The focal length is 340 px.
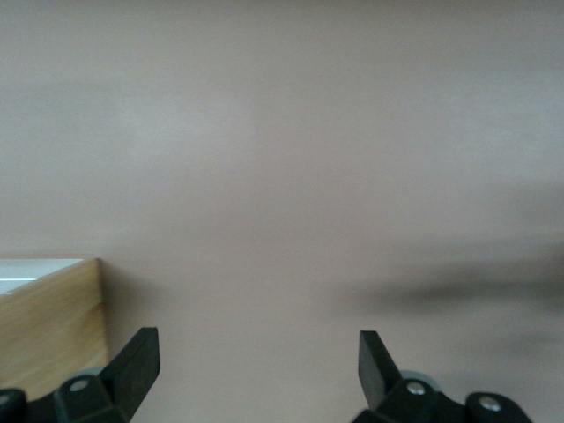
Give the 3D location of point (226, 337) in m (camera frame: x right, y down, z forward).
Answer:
(-0.094, 0.202, 0.550)

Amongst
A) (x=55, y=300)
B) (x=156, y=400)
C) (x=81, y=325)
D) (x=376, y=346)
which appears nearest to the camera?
(x=376, y=346)

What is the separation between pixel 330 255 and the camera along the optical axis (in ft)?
1.70

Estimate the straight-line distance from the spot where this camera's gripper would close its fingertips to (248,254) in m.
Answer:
0.37

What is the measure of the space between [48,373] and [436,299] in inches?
21.66

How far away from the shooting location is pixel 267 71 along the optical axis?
48.9cm

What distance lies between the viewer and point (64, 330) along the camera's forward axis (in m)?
0.47

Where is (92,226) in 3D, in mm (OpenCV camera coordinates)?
(-305, 22, 540)

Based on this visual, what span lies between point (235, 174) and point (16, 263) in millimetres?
370

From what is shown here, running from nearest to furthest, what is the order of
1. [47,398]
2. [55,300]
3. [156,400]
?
[47,398], [55,300], [156,400]

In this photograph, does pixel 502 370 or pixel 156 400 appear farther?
pixel 156 400

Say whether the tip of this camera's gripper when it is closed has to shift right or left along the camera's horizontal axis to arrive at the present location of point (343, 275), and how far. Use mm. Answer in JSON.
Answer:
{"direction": "right", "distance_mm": 101}

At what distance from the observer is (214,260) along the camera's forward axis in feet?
1.75

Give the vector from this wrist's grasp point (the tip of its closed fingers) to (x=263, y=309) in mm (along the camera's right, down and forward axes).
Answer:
(-23, 93, 374)

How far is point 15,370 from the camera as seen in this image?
0.39 m

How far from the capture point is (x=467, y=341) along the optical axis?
52.1cm

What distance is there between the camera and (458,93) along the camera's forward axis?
474 millimetres

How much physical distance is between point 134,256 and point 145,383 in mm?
446

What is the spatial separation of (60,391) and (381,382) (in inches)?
4.07

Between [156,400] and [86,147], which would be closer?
[86,147]

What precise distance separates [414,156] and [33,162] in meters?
0.59

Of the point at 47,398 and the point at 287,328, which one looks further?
the point at 287,328

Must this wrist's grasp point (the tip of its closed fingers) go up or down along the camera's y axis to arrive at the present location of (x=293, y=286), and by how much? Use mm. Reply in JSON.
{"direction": "down", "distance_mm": 55}

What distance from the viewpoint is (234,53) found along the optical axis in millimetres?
489

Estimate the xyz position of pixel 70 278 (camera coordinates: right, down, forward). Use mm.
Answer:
(-306, 95, 486)

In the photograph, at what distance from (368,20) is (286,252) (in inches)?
13.81

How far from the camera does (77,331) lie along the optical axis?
1.637 ft
